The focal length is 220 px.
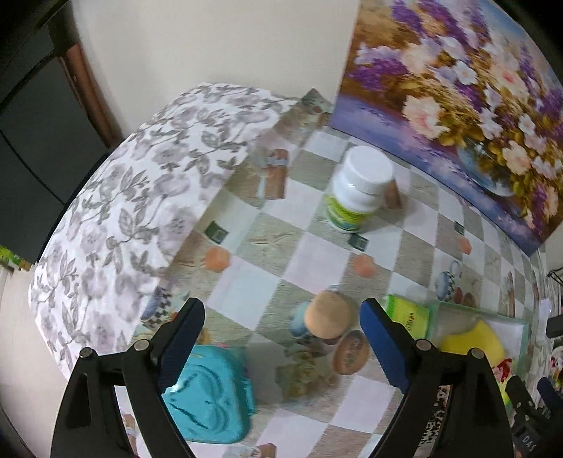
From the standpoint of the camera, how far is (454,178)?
289 mm

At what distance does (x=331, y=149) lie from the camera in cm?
32.8

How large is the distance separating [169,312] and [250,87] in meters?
0.49

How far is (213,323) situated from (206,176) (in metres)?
0.21

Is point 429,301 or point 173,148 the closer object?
point 429,301

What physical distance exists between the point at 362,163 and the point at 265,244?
0.14 m

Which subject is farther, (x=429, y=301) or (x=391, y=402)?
(x=429, y=301)

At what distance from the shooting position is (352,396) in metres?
0.18

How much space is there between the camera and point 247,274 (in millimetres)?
241

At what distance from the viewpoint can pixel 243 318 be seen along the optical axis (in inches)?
8.70

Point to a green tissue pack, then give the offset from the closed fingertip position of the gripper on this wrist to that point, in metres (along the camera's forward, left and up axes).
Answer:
(408, 315), offset (0.069, -0.143, -0.047)

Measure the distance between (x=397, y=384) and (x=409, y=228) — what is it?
10.30 inches

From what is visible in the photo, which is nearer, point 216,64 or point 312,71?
point 312,71

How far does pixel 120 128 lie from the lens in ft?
2.77

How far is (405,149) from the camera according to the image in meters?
0.31

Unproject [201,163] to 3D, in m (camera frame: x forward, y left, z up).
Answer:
(0.310, 0.126, 0.125)

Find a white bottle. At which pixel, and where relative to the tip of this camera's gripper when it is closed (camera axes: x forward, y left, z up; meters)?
(359, 190), offset (0.058, -0.074, 0.083)

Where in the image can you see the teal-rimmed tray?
(474, 313)

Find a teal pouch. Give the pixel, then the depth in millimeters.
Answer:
[208,395], 114 millimeters

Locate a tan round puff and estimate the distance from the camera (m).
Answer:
(331, 315), 0.208 m

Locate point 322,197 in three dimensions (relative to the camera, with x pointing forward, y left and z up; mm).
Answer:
(286, -57, 60)

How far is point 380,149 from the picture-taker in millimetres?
336
